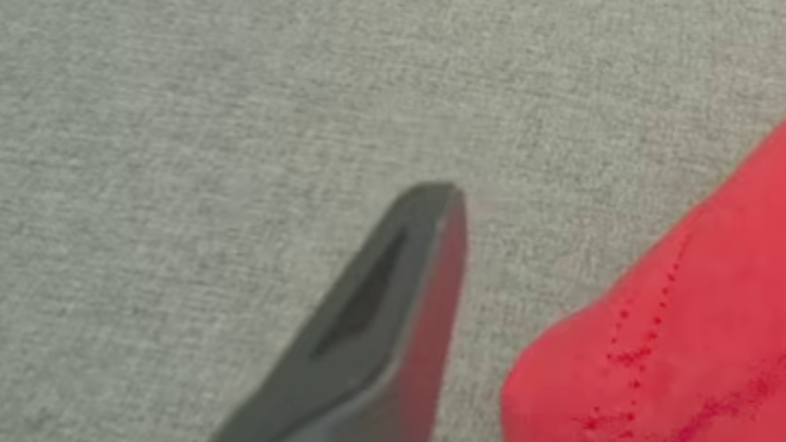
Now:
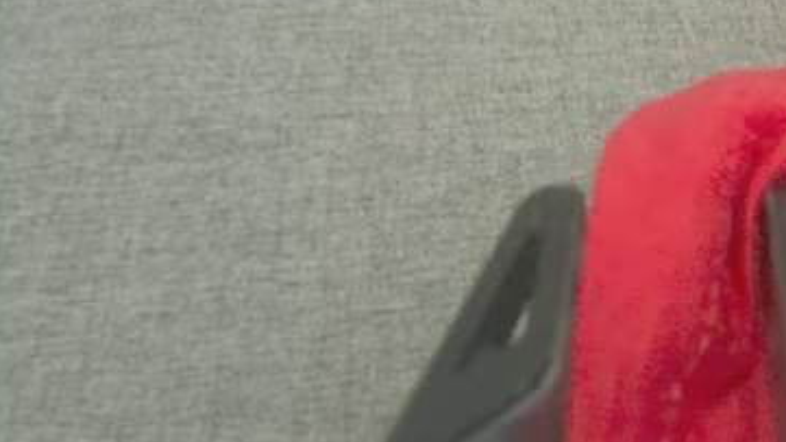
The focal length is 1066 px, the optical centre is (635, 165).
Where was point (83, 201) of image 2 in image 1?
out of view
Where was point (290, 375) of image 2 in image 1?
[748, 63]
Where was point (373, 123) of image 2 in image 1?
out of view
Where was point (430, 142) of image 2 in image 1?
out of view
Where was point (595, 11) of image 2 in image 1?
out of view
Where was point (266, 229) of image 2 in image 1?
out of view
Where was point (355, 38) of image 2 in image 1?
out of view
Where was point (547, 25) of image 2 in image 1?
out of view
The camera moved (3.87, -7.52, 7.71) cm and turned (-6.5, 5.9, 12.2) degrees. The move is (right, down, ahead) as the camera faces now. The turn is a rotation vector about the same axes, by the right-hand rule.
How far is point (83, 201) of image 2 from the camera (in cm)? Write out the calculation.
Match in image 1: out of view, so can't triangulate
Estimated depth ≈ 15.7 cm
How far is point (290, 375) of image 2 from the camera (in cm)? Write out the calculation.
Match in image 1: (748, 63)
Lens distortion: small
With the camera's turn undone = (748, 63) rotated by (6.5, -5.9, -12.2) degrees = (602, -70)
Shift in y = -70 - 375 = -445 px
Pixels from centre = -70 - 165 = -235 px
Depth = (focal length × move down - pixels from centre × move ahead) / shift = (1066 × (-7.52) - (-235) × 7.71) / (-445) = (-8016.32 - (-1811.85)) / (-445) = -6204.47 / (-445) = 13.9 cm
